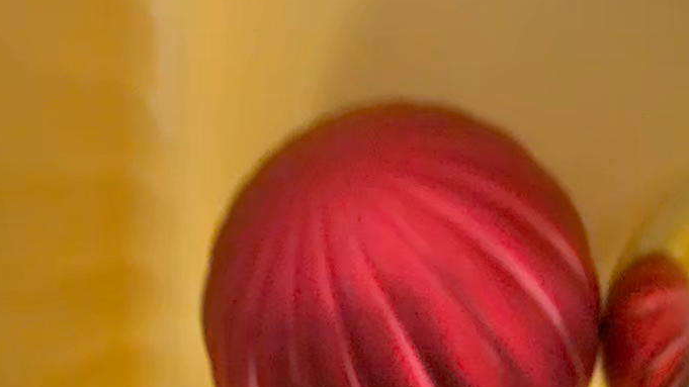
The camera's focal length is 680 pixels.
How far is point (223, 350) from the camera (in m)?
0.091
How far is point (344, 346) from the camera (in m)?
0.085
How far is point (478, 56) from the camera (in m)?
0.128
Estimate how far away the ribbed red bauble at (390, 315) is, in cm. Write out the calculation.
Actual size ≈ 5.3 cm
Edge pixels: (207, 356), (594, 270)
Size in the image = √((594 - 207)² + (356 - 270)²) = 396 px
Depth = focal length · actual size / size in the image = 680 · 5.3 / 396 = 9.1 cm
